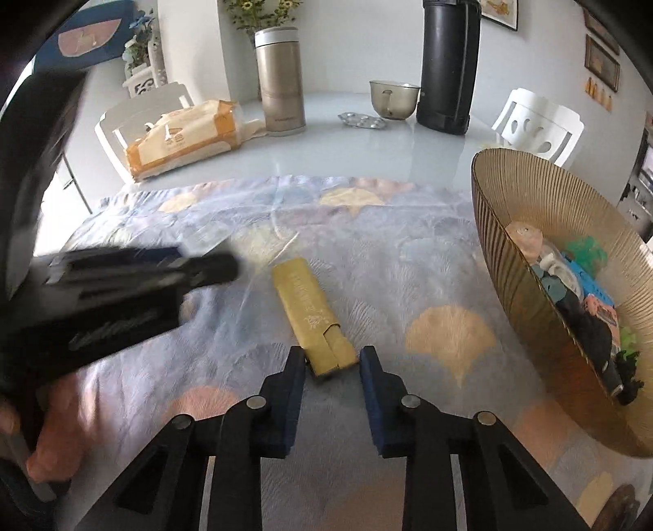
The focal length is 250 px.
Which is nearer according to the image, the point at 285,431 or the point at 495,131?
the point at 285,431

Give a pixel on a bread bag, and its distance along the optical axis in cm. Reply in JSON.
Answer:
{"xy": [179, 138], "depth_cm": 27.5}

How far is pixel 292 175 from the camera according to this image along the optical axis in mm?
247

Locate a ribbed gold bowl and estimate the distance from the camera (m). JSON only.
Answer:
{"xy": [501, 213], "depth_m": 0.160}

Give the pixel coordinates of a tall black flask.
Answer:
(449, 65)

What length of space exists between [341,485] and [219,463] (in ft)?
0.221

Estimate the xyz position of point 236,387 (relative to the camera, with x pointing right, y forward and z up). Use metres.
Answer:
(-0.049, 0.119, -0.051)

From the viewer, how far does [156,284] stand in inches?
3.17

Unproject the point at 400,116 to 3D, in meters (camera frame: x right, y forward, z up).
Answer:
(0.142, 0.402, 0.347)

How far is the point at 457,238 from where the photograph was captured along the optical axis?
183 mm

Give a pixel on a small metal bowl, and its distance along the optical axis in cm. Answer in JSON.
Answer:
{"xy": [393, 99], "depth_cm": 36.8}

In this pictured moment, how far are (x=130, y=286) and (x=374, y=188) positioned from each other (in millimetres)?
217

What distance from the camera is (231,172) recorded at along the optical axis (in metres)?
0.271

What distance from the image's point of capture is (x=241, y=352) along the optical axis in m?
0.131

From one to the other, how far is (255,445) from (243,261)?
135 millimetres

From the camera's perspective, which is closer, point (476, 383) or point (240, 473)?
point (240, 473)

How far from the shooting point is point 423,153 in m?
0.299

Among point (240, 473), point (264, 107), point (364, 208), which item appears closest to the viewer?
point (240, 473)

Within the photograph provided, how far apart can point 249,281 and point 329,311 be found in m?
0.062

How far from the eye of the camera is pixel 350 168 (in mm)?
260

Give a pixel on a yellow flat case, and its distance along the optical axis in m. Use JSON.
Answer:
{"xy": [312, 318], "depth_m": 0.131}

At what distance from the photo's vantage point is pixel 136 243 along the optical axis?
0.195 meters

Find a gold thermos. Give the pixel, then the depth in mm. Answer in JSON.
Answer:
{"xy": [281, 81], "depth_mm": 281}
